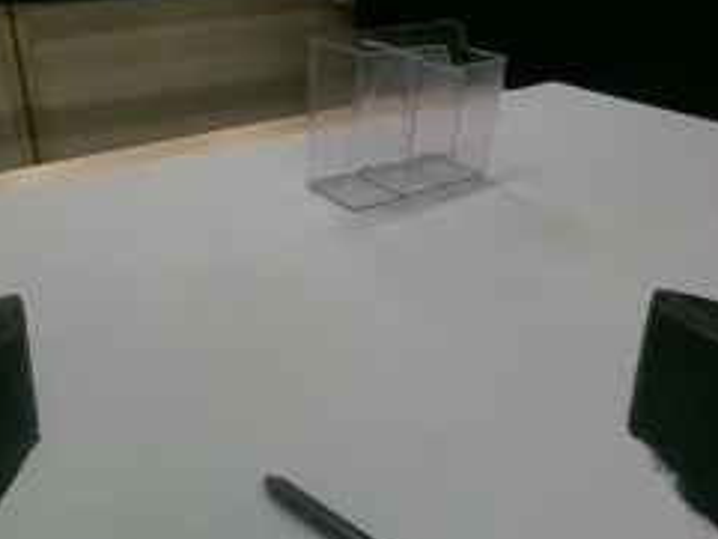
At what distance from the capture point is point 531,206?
45.2 cm

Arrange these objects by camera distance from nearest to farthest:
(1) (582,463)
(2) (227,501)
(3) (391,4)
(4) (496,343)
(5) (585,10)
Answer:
(2) (227,501) < (1) (582,463) < (4) (496,343) < (5) (585,10) < (3) (391,4)

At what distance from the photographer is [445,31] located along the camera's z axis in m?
0.476

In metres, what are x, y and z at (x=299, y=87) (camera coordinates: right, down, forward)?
(-0.184, -0.543, 1.935)

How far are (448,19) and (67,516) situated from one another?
1.584 m

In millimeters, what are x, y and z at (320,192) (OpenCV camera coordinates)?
(-28, -53, 447)

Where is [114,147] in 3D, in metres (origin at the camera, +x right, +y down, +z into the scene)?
(-0.628, -0.314, 1.594)

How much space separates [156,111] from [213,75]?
0.618 feet

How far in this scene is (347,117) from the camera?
15.97 inches

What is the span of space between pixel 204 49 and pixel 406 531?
5.404ft

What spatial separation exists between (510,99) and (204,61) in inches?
47.15

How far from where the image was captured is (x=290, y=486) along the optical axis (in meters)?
0.217

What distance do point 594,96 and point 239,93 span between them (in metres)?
1.263

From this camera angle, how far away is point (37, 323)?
11.47 inches

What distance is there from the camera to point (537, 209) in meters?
0.449

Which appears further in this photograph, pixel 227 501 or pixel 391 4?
pixel 391 4

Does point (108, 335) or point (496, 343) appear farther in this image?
point (496, 343)

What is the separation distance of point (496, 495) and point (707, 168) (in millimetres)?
406

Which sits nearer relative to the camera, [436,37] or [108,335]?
[108,335]

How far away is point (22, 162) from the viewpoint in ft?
4.711

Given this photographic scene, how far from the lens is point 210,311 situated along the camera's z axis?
1.030 feet

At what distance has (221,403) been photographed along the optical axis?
25.6cm

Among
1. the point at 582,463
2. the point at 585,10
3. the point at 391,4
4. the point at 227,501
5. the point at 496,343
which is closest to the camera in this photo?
the point at 227,501
